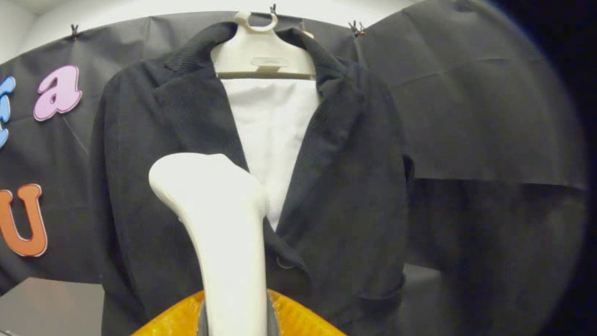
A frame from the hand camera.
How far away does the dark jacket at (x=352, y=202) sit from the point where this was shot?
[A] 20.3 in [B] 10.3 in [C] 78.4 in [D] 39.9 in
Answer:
[B]
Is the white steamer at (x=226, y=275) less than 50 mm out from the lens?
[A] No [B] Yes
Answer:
[A]
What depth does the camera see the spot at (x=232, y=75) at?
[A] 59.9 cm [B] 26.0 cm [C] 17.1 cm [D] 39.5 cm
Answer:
[B]
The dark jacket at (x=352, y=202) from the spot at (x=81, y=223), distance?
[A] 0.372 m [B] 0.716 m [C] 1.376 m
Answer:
[B]
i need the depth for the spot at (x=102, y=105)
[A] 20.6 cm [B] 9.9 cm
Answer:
[A]
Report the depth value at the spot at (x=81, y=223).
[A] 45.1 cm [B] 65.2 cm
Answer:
[A]
